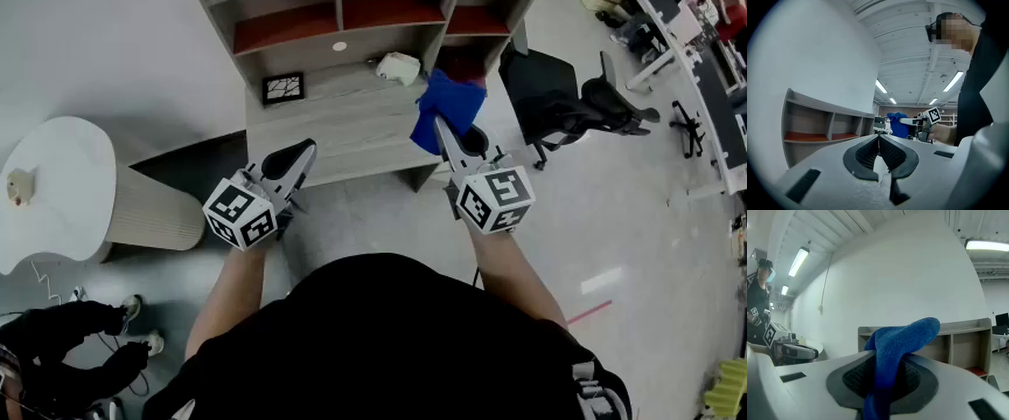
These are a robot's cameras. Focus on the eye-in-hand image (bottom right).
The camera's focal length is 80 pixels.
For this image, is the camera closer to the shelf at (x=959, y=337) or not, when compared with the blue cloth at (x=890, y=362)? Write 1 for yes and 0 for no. 0
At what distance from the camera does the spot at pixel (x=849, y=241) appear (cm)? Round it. approx. 130 cm
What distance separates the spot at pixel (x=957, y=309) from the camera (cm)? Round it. approx. 43 cm
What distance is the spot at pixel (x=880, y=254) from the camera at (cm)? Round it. approx. 83 cm
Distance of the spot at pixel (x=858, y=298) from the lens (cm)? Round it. approx. 90 cm
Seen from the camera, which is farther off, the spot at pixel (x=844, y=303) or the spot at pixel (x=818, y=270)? the spot at pixel (x=818, y=270)
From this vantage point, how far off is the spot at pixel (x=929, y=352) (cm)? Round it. approx. 49 cm
